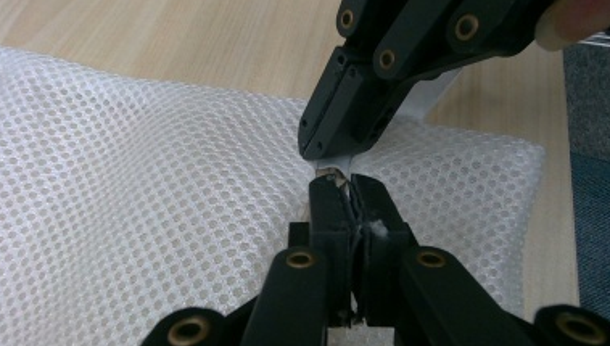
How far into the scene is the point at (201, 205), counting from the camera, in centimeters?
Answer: Approx. 12.7 centimeters
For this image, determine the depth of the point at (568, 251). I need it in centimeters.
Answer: Approx. 11.7 centimeters
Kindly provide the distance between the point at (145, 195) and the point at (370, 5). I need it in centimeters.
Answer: Approx. 10.1 centimeters
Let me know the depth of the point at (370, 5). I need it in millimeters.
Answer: Approx. 96 millimeters
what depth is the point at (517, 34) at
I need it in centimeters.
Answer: Approx. 7.5 centimeters
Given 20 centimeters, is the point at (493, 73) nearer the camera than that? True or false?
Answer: True
